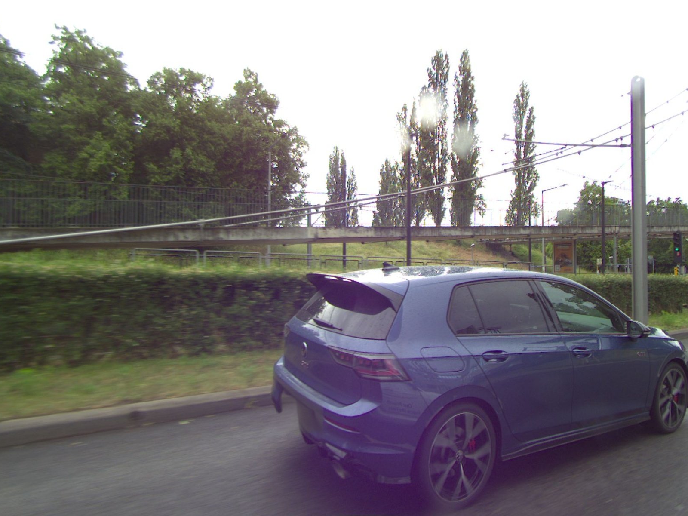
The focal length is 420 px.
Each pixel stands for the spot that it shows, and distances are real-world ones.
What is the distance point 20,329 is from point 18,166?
108ft

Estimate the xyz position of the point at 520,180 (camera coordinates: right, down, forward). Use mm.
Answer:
(28268, -11960, 66708)

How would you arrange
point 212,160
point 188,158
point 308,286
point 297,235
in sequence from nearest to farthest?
1. point 308,286
2. point 297,235
3. point 188,158
4. point 212,160

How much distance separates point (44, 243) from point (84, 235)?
7.74ft

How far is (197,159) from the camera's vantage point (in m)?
33.6

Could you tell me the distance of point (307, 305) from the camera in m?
2.33

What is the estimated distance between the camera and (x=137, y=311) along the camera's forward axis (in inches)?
231

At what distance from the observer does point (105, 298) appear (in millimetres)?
5712

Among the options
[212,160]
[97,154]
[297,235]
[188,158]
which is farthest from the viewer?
[212,160]

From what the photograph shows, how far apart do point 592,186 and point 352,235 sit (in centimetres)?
6844

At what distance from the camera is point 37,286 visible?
5.33 metres

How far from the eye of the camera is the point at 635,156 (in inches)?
373

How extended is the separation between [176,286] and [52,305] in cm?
142

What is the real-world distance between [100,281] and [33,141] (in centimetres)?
4450

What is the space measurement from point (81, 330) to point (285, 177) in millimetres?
32078

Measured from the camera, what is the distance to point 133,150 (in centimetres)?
3421

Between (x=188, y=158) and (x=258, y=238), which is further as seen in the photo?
(x=188, y=158)

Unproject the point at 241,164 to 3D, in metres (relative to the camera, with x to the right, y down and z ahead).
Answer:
(-8.62, -7.60, 36.31)

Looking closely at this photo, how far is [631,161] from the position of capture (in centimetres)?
961

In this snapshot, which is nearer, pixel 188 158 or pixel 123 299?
pixel 123 299

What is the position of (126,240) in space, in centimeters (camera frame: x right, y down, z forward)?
(-651, -52, 1304)

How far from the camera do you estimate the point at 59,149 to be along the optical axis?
103 feet
